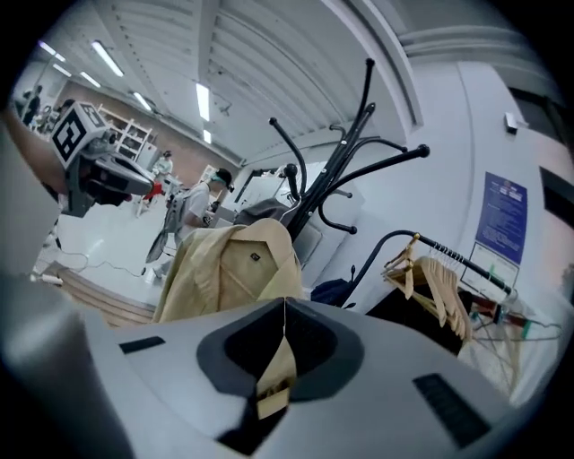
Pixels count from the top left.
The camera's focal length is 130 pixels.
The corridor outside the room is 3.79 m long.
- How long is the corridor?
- The corridor is 3.79 m long.
- How much distance separates the camera from the rack at column 336, row 169?
- Roughly 29.6 centimeters from the viewpoint.
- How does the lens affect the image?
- The wide-angle lens bends the scene and leaves dark corners.
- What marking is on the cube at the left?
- It has a black and white square marker pattern.
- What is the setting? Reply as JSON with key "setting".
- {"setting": "large indoor room"}
- For this image, is the shirt at column 230, row 269 less than 10 centimeters away from the camera?
- No.
